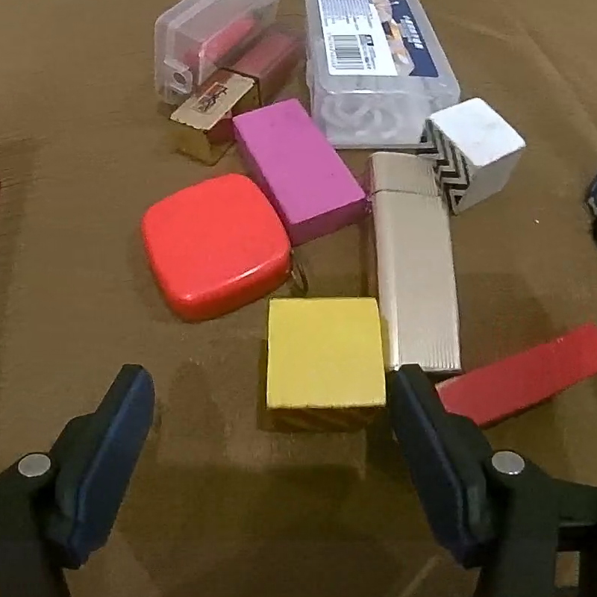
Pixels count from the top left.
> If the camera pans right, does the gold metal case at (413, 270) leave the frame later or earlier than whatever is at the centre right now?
later
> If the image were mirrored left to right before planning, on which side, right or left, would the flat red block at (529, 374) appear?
left
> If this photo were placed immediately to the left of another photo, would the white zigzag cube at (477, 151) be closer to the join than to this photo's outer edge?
yes
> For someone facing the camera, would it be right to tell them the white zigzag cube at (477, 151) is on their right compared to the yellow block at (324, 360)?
no
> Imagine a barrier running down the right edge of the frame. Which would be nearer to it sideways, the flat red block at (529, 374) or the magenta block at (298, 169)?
the flat red block
